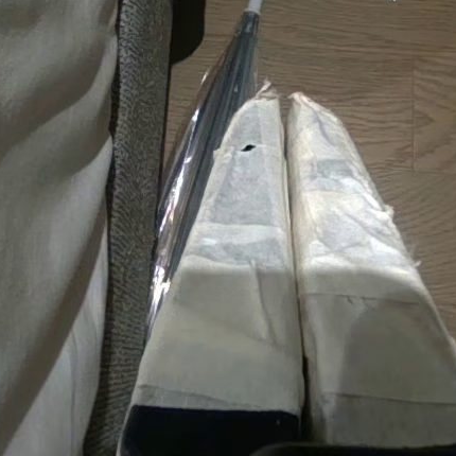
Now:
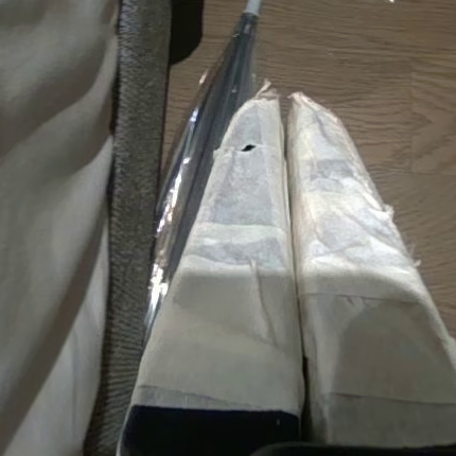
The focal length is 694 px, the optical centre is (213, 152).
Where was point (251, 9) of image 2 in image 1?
[253, 7]
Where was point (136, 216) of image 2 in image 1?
[137, 217]
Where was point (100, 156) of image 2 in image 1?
[99, 157]
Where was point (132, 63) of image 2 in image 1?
[131, 63]
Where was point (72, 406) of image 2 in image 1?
[71, 409]
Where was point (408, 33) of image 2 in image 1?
[411, 31]
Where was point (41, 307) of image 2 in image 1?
[39, 310]
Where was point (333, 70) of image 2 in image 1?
[335, 68]
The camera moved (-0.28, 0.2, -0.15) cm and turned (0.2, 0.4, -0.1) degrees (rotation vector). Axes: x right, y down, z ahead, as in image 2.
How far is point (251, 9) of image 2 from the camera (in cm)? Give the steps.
Same point in image 1: (253, 7)
Lens distortion: small
Corrected for the turn = (253, 7) rotated by (-0.2, -0.4, 0.1) degrees = (248, 10)
Parallax in x = 248 - 251 = -3 px, too small to triangulate
Estimated depth ≈ 77.0 cm
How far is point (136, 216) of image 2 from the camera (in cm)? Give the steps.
Same point in image 1: (137, 217)
Lens distortion: small
Corrected for the turn = (137, 217) rotated by (-0.2, -0.4, 0.1) degrees = (132, 219)
Parallax in x = 132 - 136 = -4 px, too small to triangulate
Estimated depth ≈ 45.5 cm
